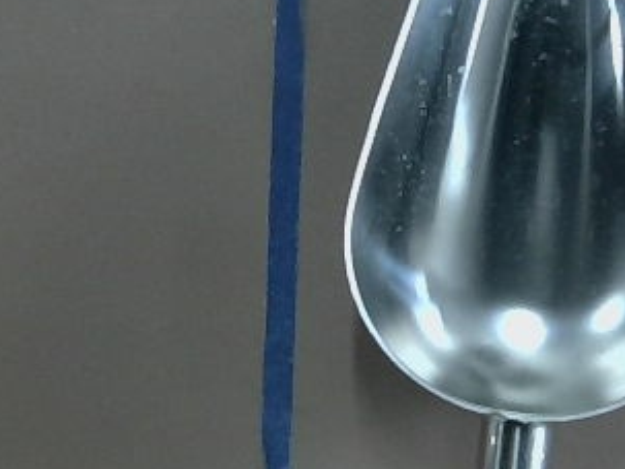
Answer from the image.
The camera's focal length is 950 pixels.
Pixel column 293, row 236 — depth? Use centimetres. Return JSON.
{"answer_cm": 29.9}
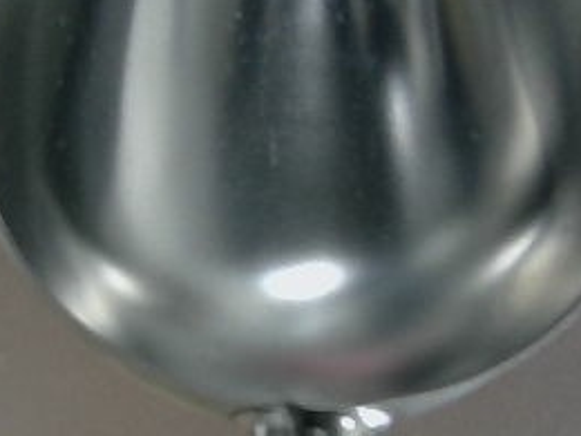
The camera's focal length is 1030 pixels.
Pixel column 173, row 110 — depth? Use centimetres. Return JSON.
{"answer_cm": 11.7}
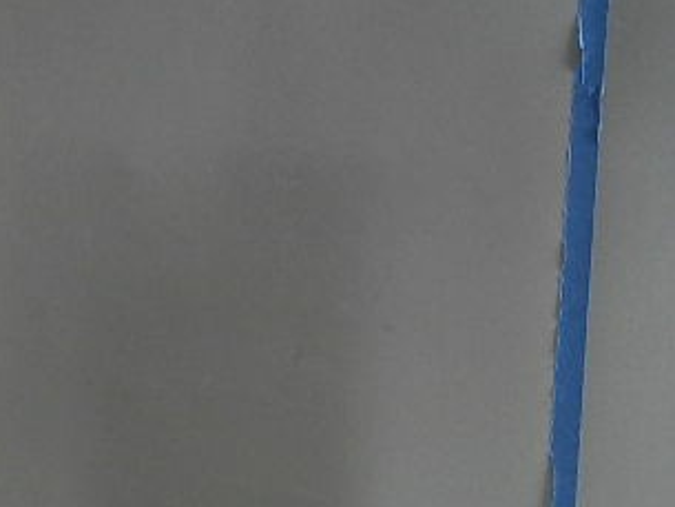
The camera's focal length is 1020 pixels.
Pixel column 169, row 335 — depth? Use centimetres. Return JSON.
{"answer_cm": 35.8}
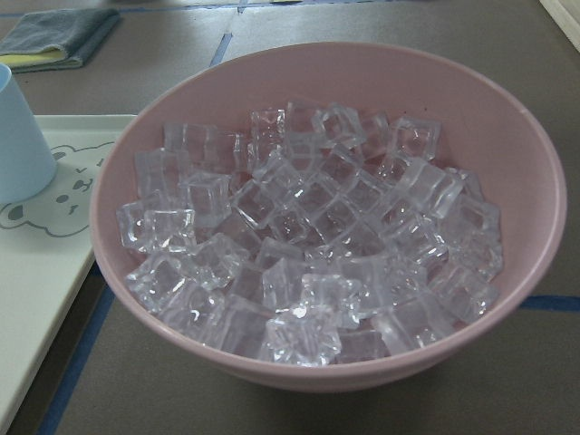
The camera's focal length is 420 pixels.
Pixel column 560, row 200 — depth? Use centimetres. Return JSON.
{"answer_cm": 16.5}
